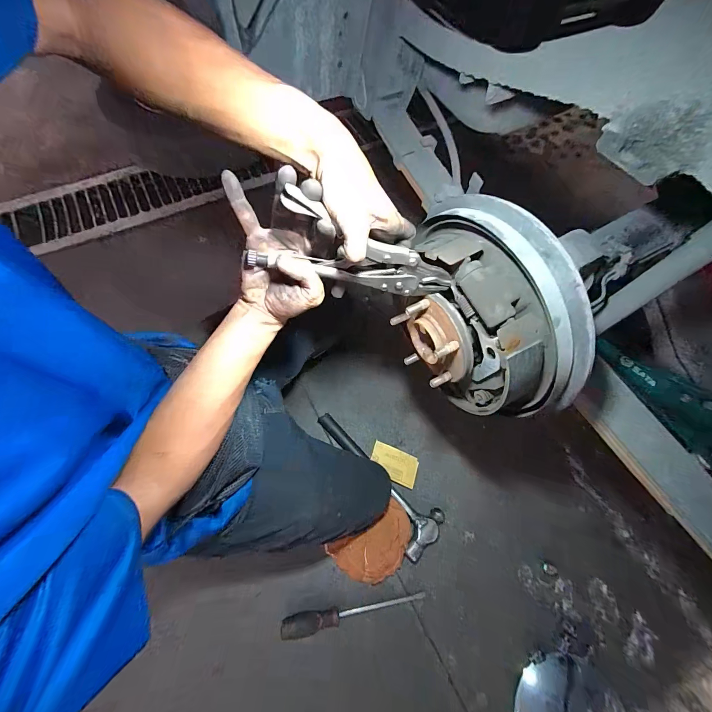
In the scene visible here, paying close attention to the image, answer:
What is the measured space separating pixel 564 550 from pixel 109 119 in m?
1.95

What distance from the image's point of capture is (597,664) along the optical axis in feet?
2.01

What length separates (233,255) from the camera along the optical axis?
979 millimetres

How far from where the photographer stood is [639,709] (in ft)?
1.89

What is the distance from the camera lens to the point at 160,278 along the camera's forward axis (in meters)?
0.94

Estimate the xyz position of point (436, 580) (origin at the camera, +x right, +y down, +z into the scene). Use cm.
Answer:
(16.5, 46.4, 67.2)

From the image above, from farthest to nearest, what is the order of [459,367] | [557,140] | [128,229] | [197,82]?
1. [557,140]
2. [128,229]
3. [459,367]
4. [197,82]

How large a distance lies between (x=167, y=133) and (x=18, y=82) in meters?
0.47

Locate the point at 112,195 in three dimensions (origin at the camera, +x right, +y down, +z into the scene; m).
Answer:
(-0.845, -0.559, 1.131)

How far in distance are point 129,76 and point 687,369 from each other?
1.12m

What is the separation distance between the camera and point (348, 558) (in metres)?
0.68

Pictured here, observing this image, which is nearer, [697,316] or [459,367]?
[459,367]

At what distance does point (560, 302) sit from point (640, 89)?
0.20m

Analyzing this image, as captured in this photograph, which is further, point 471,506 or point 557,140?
point 557,140

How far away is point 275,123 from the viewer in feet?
0.92

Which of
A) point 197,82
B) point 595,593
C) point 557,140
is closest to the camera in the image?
point 197,82

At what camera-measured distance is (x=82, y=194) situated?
1.12m

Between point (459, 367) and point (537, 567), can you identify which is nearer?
point (459, 367)

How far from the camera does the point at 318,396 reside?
853 millimetres

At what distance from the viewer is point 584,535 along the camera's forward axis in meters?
0.72

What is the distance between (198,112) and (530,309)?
0.38 metres

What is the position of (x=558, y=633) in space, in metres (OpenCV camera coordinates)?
(0.393, 0.539, 0.633)

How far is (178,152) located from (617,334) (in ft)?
5.29
